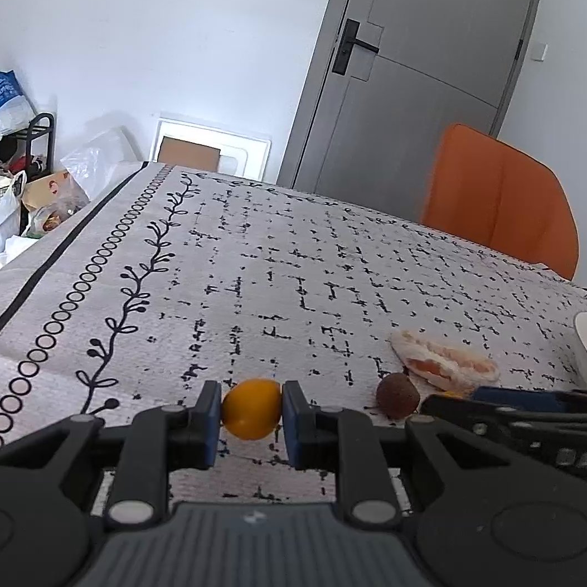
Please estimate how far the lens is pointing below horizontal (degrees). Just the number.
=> 31
